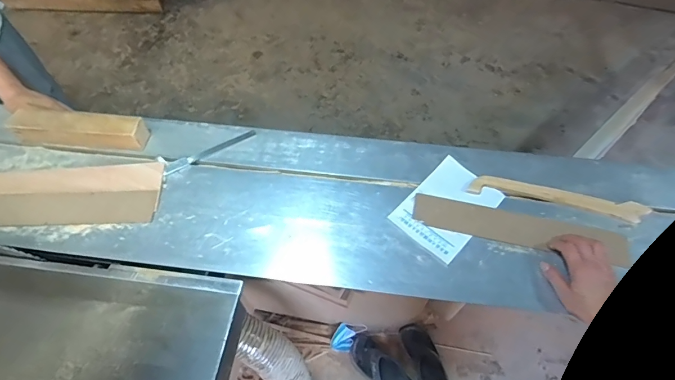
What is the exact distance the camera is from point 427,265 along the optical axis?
0.722 metres

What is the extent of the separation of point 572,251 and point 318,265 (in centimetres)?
45.8

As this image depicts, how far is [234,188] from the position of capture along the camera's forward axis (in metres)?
0.820

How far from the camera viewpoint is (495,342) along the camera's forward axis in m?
1.517

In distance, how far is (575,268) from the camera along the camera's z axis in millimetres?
677

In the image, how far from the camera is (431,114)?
2.205 metres

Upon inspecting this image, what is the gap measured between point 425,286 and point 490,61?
2.253 m

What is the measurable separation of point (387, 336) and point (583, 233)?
3.047 feet

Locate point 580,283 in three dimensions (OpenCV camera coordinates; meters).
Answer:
(0.412, 0.158, 0.661)

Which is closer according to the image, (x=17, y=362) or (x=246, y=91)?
(x=17, y=362)

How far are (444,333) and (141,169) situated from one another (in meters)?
1.240

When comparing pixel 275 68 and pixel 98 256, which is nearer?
pixel 98 256

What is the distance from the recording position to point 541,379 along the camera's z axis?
145.6cm

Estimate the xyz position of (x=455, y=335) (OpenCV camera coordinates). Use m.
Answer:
(0.461, 0.571, 1.522)

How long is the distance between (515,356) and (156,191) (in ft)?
4.618

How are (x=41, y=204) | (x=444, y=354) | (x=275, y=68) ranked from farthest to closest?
(x=275, y=68)
(x=444, y=354)
(x=41, y=204)

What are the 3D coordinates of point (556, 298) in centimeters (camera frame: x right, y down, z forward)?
(38.4, 19.1, 68.2)

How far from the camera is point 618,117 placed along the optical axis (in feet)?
6.106

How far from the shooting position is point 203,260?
0.737 metres

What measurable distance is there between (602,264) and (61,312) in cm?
94.0

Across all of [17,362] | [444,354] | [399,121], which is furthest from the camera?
[399,121]

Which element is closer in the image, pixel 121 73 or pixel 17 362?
pixel 17 362

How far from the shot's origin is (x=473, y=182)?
2.704 feet
